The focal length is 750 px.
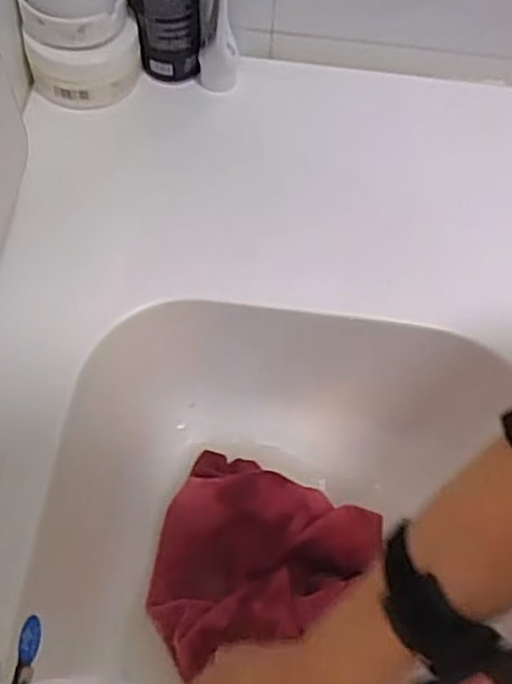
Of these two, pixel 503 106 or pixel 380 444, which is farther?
pixel 503 106

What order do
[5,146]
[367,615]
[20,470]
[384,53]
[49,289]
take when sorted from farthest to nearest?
[384,53]
[49,289]
[20,470]
[5,146]
[367,615]

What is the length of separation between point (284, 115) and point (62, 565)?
427 millimetres

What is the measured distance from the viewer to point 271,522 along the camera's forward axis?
58.4 centimetres

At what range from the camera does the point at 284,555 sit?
1.902ft

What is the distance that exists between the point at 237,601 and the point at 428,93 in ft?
1.57

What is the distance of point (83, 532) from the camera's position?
1.860 feet

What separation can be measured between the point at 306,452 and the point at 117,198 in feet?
0.89

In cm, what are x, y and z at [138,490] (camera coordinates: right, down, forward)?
(-9.7, 12.3, 61.2)

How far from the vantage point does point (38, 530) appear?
1.783ft

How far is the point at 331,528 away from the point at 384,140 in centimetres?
35.4

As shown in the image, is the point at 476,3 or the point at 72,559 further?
the point at 476,3

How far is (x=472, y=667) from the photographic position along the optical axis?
41.2 centimetres

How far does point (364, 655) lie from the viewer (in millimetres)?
430

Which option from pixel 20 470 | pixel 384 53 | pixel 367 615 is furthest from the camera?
pixel 384 53

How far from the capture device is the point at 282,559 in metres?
0.58

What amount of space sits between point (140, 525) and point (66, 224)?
25.6cm

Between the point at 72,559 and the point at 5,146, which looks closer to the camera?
the point at 5,146

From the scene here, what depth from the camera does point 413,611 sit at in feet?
1.36

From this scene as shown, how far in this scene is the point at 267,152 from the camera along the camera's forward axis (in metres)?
0.69

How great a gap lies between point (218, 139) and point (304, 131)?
8.0 cm

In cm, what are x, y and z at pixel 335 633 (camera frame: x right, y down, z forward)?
(4.7, 17.1, 43.4)

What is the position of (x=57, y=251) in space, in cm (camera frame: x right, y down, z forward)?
(-16.5, -7.4, 62.5)
